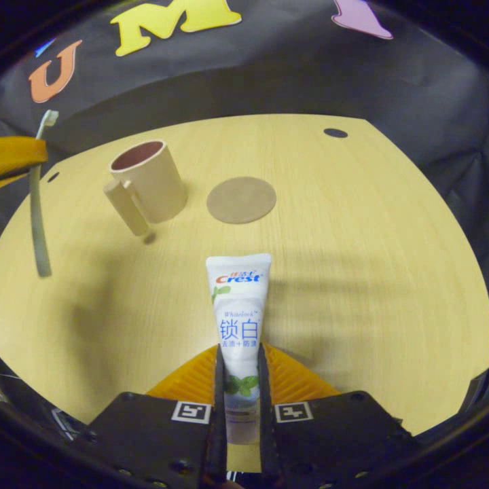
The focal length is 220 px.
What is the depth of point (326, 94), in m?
0.40
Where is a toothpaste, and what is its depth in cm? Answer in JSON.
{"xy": [236, 272], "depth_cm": 14.7}
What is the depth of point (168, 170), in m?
0.24
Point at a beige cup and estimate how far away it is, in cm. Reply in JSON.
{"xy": [145, 191], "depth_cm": 23.0}
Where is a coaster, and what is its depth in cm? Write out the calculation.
Location: (242, 199)
Opposite edges: (207, 200), (276, 200)
Size in pixels = 276 - 207 = 69 px
Physical size ~ 9.3 cm
Depth = focal length * physical size / size in pixels = 220 * 9.3 / 69 = 29.7 cm
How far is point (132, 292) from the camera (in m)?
0.22
